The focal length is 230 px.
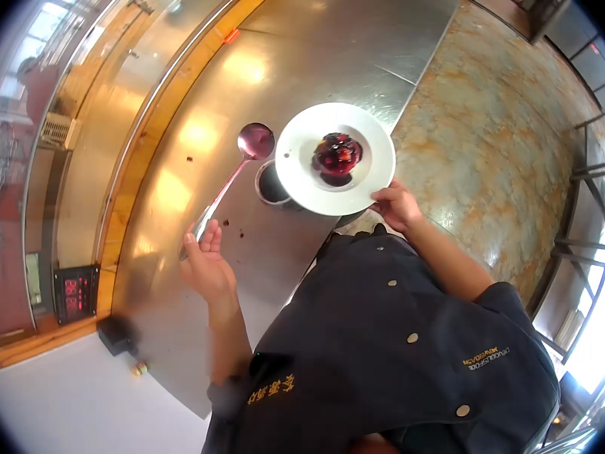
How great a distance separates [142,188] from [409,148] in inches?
65.65

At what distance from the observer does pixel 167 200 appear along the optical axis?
2.978 ft

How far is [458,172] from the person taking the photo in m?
1.334

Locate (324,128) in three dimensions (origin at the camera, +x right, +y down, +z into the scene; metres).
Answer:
(0.048, -0.216, 0.478)

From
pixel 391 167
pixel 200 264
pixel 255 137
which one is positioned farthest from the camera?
pixel 391 167

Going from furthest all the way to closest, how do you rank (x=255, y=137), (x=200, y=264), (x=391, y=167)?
(x=391, y=167) > (x=255, y=137) > (x=200, y=264)

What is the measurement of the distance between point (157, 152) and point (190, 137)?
21.0cm

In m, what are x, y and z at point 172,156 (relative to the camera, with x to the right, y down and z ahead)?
(-0.586, -0.318, 0.894)

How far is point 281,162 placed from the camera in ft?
1.627

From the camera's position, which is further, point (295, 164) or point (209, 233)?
point (295, 164)

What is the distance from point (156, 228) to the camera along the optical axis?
0.930 m

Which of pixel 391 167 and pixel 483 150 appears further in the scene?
pixel 483 150

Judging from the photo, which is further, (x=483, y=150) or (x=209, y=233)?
(x=483, y=150)

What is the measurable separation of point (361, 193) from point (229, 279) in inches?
12.20

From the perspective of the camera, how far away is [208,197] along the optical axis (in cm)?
88.4

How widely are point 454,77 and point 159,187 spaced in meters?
2.072

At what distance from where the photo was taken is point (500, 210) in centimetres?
124.9

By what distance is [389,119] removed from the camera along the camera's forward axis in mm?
701

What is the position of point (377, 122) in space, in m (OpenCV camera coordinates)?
(0.163, -0.227, 0.451)

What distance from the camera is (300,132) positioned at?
0.486m

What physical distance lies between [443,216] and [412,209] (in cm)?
119.6

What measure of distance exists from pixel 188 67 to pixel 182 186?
0.570m

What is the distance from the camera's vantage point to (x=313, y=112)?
0.473 metres
